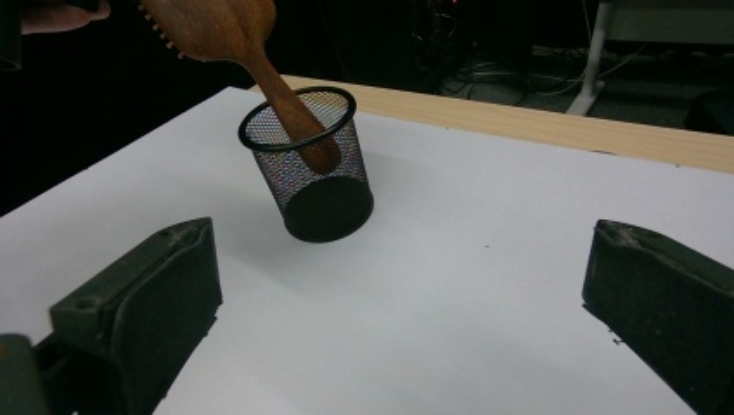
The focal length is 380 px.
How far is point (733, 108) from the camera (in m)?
0.693
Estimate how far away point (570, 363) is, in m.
0.206
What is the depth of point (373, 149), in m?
0.402
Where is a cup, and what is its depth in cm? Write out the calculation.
Pixel: (324, 201)
Endpoints: (268, 187), (356, 143)
Size in pixels = sqrt((356 - 268)^2 + (187 - 143)^2) = 98 px
True size ≈ 7.5 cm
Depth = focal length * true size / size in pixels = 380 * 7.5 / 98 = 29.1 cm
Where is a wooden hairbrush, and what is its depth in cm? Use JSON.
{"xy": [215, 30], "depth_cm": 25.3}
